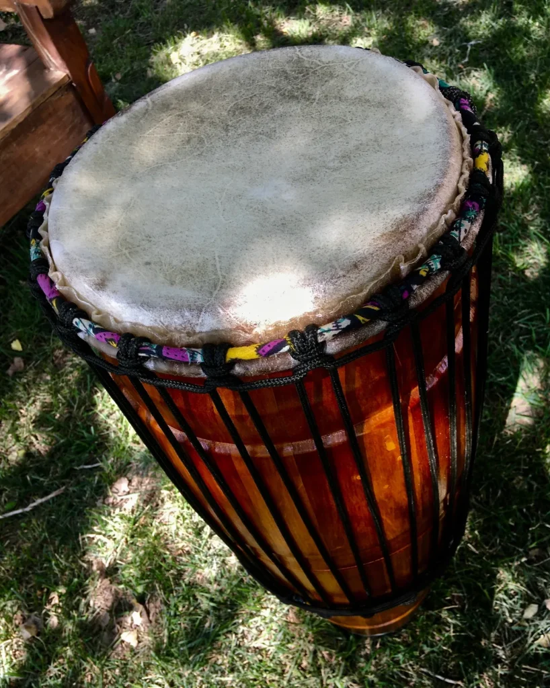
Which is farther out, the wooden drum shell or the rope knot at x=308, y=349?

the wooden drum shell

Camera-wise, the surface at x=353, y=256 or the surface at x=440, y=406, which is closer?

the surface at x=353, y=256

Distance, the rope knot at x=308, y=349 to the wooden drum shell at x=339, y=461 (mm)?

152 mm

